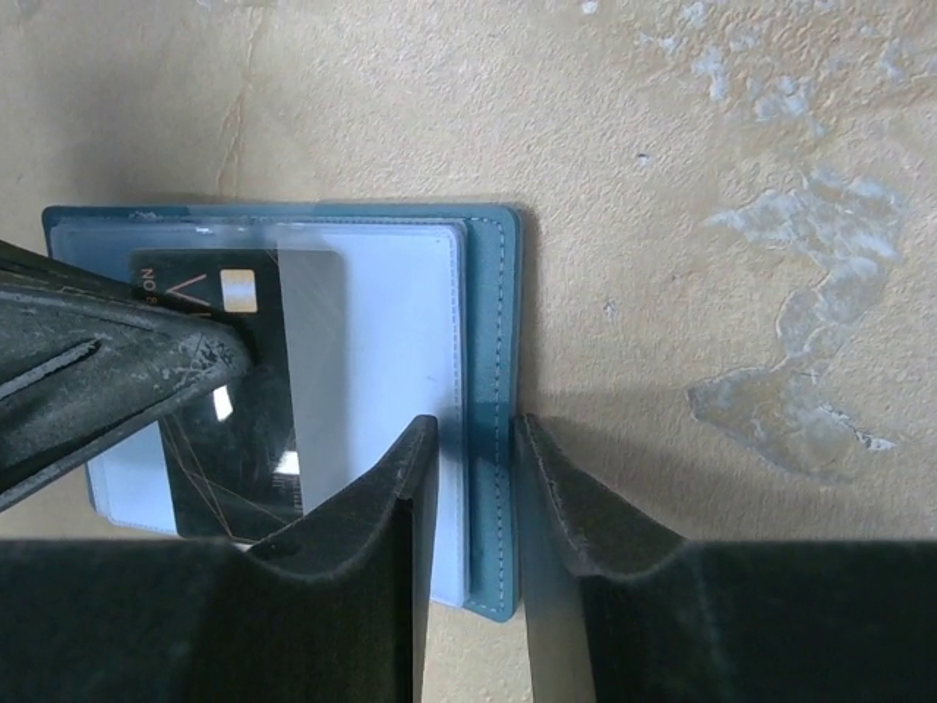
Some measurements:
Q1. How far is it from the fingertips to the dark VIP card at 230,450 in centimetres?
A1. ~7.6 cm.

